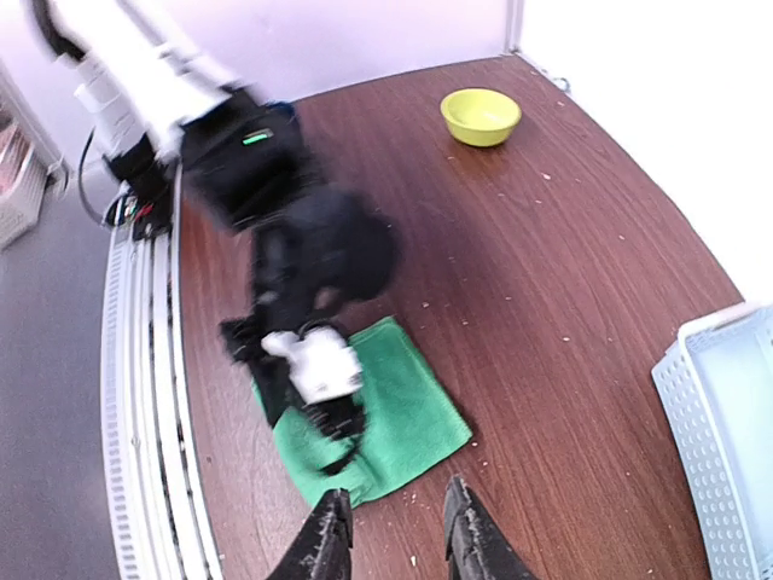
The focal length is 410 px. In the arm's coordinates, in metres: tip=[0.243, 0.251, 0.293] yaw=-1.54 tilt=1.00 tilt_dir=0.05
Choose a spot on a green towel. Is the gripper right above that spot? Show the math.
Green towel: pixel (414, 428)
Spot straight below the gripper: (409, 522)
Error right in the image ≈ 0.007 m
Error up in the image ≈ 0.090 m
Image right, in the arm's axes = (cos(yaw), sin(yaw)) = (cos(-1.54), sin(-1.54)) = (0.031, -1.000)
Image up, in the arm's axes = (-sin(yaw), cos(yaw)) = (1.000, 0.031)
Move = error right * image right + error up * image up = 0.007 * (0.031, -1.000) + 0.090 * (1.000, 0.031) = (0.090, -0.004) m
New position = tip + move = (0.243, 0.251) + (0.090, -0.004) = (0.333, 0.247) m
Distance to move = sqrt(0.090^2 + (-0.004)^2) = 0.090 m
Lined up (within 0.02 m)? 0.090 >= 0.02, so no
